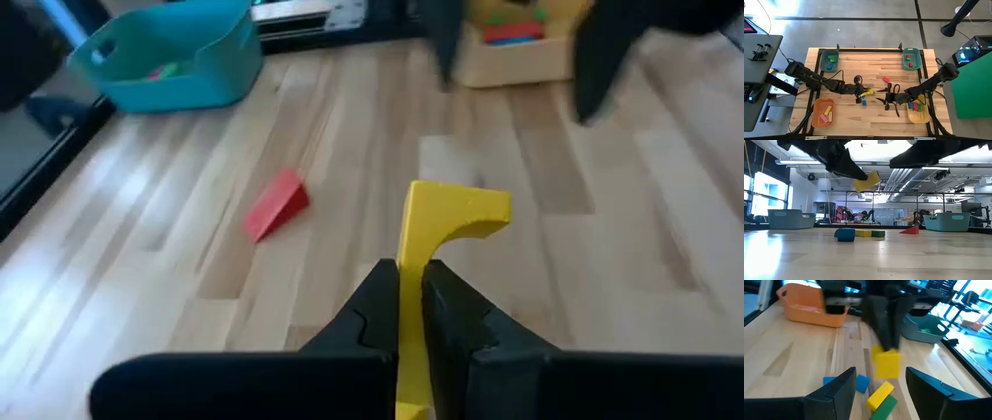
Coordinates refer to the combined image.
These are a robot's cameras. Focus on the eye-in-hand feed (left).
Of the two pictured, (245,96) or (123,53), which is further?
(123,53)

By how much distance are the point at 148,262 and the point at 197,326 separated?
3.53 inches

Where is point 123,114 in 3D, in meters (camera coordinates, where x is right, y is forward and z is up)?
(-0.334, 0.497, 0.131)

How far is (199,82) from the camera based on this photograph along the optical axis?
1.414ft

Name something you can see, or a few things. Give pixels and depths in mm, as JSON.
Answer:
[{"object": "yellow arch-shaped block", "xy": [448, 216], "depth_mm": 110}]

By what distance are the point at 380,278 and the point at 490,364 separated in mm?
41

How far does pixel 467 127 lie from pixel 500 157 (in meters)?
0.053

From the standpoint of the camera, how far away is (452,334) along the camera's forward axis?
6.6 centimetres

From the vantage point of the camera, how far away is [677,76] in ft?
1.198

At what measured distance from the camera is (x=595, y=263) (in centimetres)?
25.5

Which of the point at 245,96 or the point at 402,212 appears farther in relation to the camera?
the point at 245,96

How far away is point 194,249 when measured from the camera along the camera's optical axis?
0.324m

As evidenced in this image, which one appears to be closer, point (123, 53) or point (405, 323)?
point (405, 323)

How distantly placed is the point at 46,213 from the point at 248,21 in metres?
0.310

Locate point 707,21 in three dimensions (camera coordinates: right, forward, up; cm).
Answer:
(14.8, 16.6, 8.5)

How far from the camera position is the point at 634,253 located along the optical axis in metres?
0.255

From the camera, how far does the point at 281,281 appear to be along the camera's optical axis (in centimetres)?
28.7

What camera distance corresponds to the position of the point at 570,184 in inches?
11.88
